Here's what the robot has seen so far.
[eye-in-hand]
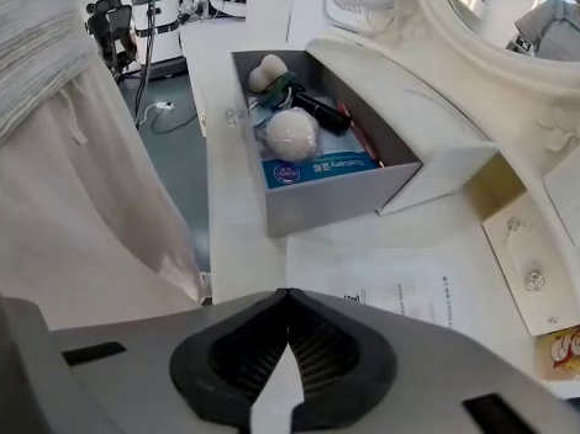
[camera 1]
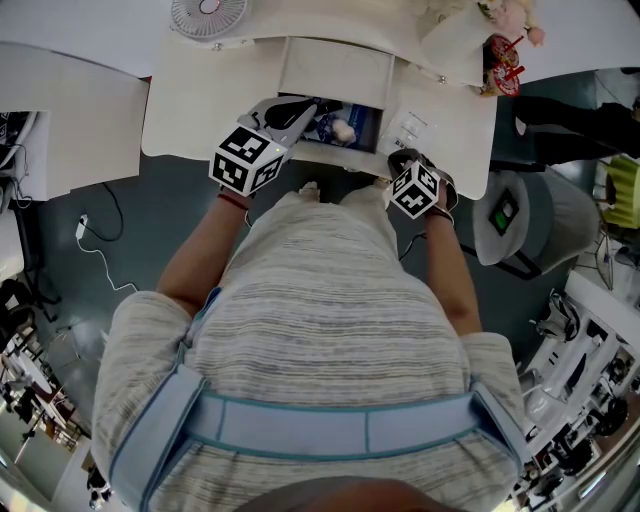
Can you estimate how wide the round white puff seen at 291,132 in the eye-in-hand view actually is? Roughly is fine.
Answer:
Approximately 0.04m
